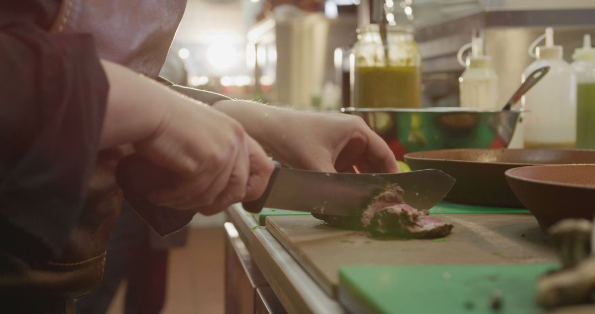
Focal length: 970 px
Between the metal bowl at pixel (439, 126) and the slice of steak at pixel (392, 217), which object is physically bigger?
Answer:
the metal bowl
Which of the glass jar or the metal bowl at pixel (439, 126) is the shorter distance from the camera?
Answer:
the metal bowl
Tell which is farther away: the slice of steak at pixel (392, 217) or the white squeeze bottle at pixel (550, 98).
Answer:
the white squeeze bottle
